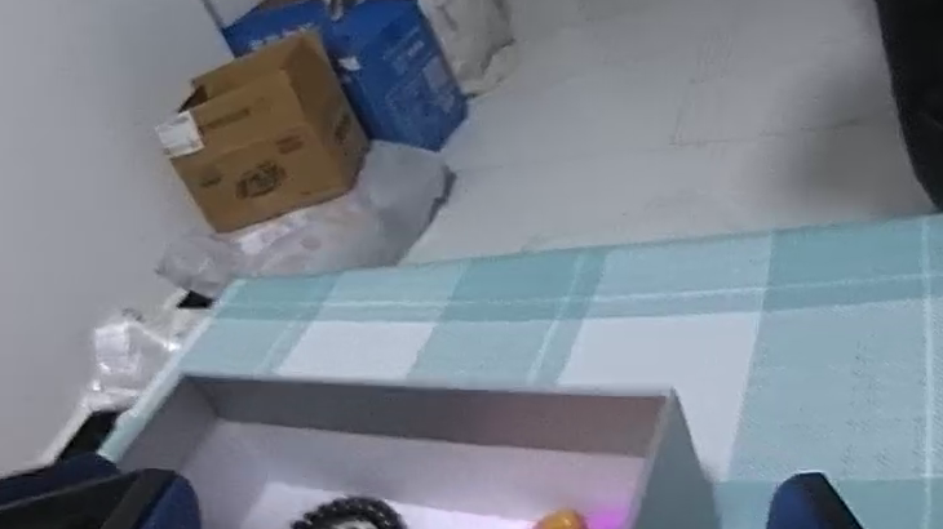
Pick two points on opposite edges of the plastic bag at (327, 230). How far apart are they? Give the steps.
Actual size: about 45.8 cm
Opposite edges: (198, 293), (449, 171)
Size in the image = sqrt((449 - 198)^2 + (293 - 171)^2) = 279 px
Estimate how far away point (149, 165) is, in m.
1.241
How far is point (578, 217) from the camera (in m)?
1.162
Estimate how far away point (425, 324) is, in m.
0.350
